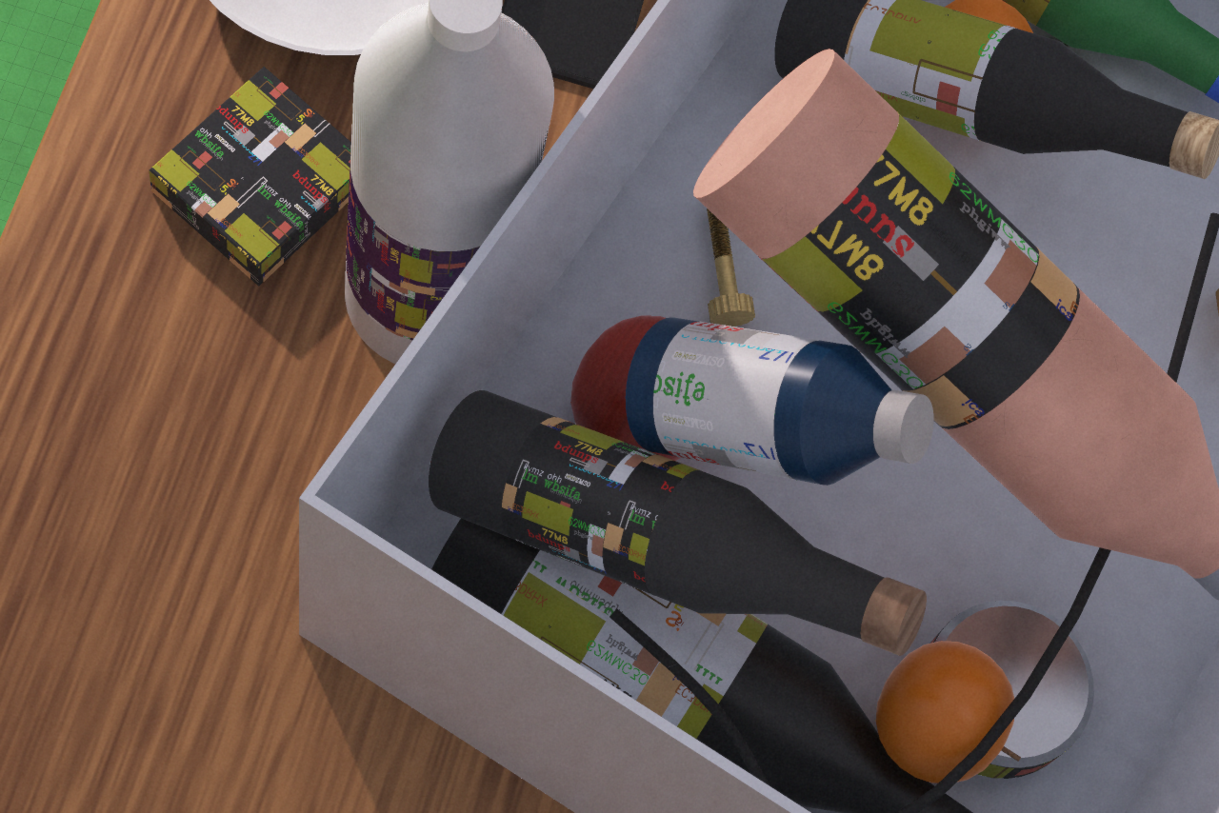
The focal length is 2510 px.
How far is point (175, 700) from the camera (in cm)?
122.8
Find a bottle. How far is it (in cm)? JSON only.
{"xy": [652, 523], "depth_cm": 110.3}
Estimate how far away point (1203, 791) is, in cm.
111.7
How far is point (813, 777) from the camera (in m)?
1.185
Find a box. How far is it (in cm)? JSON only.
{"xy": [257, 175], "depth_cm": 129.9}
